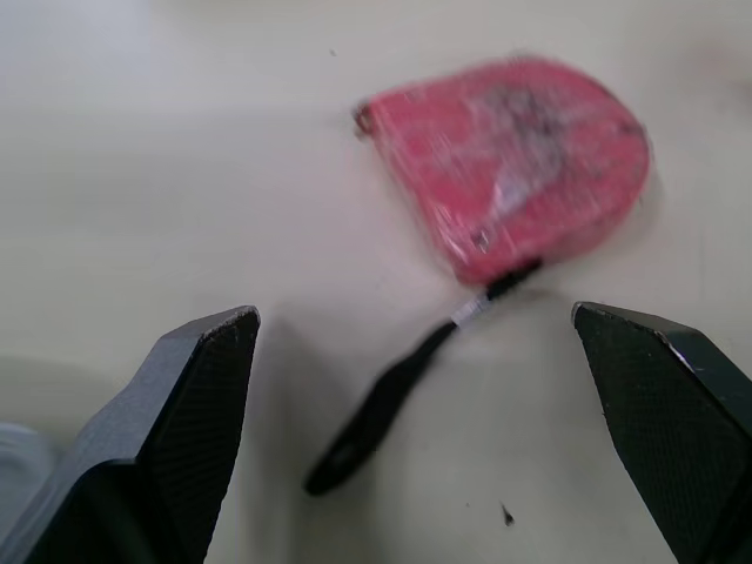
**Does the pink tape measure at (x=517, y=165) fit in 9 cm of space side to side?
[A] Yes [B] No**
A

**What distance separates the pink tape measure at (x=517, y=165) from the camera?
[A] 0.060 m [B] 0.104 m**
B

